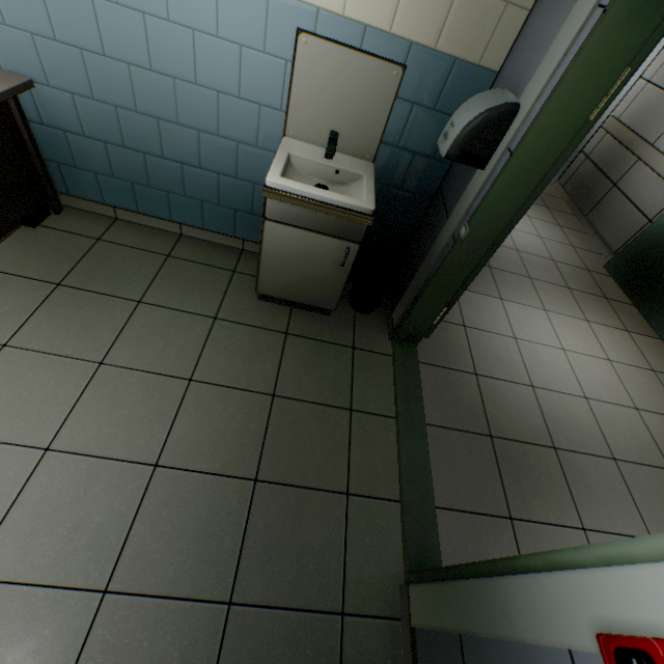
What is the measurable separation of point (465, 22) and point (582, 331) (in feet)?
9.56

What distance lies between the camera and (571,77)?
50.3 inches

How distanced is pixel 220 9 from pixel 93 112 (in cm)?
105

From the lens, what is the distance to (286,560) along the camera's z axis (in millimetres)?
1561

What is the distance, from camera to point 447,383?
8.09 ft

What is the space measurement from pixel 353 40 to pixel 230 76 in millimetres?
710

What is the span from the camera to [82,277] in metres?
2.24

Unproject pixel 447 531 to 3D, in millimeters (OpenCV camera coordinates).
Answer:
(634, 1095, 1820)

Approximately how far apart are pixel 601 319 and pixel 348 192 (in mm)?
3241

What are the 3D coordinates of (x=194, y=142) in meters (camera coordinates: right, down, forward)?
(-0.91, -1.25, 2.19)

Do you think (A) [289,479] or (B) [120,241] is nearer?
(A) [289,479]

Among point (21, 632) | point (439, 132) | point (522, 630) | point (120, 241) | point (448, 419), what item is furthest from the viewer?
point (120, 241)

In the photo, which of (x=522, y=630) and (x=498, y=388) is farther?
(x=498, y=388)

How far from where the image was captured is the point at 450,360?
2619mm

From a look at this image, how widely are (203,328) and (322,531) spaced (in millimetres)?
1426

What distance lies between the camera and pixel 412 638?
1.42 metres

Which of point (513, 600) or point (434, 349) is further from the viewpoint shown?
point (434, 349)

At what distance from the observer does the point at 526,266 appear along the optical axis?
384cm

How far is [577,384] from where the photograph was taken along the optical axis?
281cm

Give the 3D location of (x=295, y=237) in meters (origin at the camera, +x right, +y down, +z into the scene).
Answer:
(-0.22, -0.58, 2.01)

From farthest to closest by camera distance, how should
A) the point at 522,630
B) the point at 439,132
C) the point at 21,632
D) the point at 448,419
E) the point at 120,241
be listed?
the point at 120,241, the point at 448,419, the point at 439,132, the point at 21,632, the point at 522,630

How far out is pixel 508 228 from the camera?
1.87 metres

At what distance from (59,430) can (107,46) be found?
2079 mm
